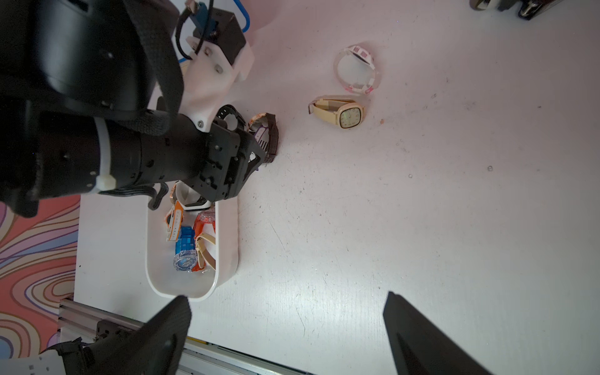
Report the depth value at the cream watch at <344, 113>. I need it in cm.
Approximately 28.9 cm.

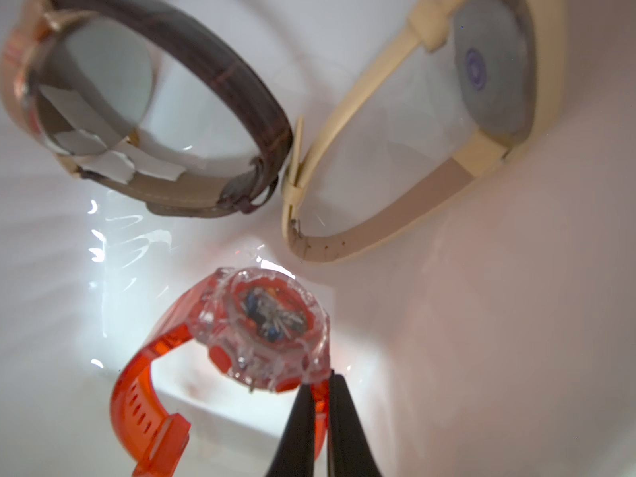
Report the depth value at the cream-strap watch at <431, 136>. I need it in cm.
Approximately 8.4 cm.

